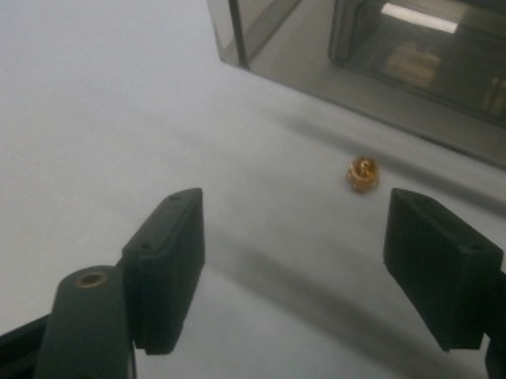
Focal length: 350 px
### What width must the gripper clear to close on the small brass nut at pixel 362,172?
12 millimeters

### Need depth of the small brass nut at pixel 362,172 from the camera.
139 millimeters

